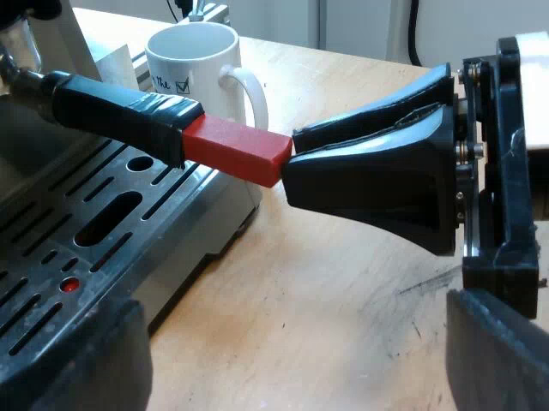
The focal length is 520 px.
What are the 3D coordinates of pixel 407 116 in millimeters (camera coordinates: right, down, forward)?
(52, -43, 217)

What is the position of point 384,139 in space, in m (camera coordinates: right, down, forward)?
(0.039, -0.030, 0.194)

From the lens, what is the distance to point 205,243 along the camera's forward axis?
13.82 inches

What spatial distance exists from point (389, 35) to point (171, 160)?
3.737 ft

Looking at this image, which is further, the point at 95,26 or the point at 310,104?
the point at 95,26

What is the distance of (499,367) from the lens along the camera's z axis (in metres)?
0.094

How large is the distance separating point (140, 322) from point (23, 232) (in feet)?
0.827

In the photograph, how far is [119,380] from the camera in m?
0.102

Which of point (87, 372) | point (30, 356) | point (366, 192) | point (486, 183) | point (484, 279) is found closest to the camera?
point (87, 372)

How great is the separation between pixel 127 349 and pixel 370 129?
157 millimetres

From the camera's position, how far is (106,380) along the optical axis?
9.6cm

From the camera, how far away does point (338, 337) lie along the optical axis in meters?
0.329

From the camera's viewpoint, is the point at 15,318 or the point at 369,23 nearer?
the point at 15,318

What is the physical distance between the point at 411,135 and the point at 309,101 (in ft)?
1.248

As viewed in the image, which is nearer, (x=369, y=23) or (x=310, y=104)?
(x=310, y=104)

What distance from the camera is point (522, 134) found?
167mm

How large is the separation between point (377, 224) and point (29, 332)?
0.623 feet

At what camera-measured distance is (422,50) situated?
1.332 meters

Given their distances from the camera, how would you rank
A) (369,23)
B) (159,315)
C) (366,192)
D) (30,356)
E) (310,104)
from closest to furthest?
1. (366,192)
2. (30,356)
3. (159,315)
4. (310,104)
5. (369,23)

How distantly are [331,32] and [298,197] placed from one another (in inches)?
46.84

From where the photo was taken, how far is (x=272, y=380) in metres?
0.309

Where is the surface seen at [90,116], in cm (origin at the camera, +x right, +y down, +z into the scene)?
(-9.1, -4.9, 25.1)

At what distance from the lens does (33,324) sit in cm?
27.5
